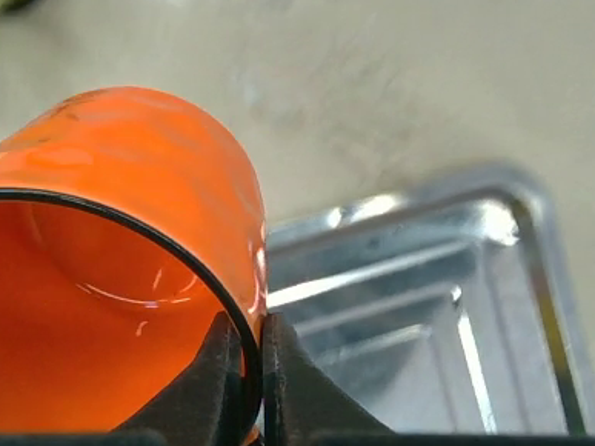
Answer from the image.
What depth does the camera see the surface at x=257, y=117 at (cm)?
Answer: Estimated at 36.6 cm.
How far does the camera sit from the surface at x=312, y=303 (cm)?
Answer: It's roughly 37.0 cm from the lens.
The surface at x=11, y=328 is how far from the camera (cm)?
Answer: 16.5 cm.
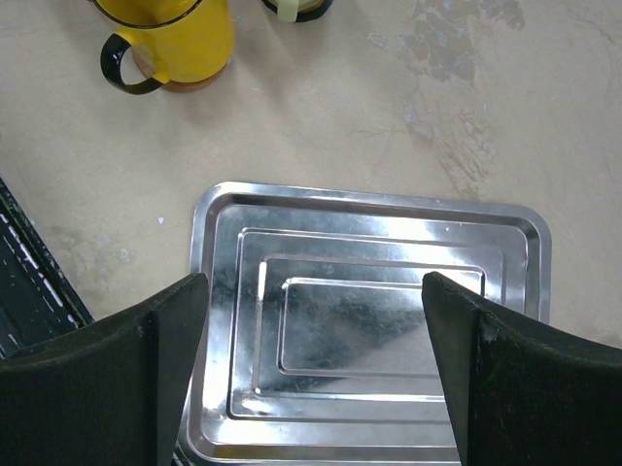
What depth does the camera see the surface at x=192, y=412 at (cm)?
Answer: Estimated at 34.1 cm.
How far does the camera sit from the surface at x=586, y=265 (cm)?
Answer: It's roughly 39.5 cm from the lens.
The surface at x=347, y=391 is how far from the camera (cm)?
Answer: 36.1 cm.
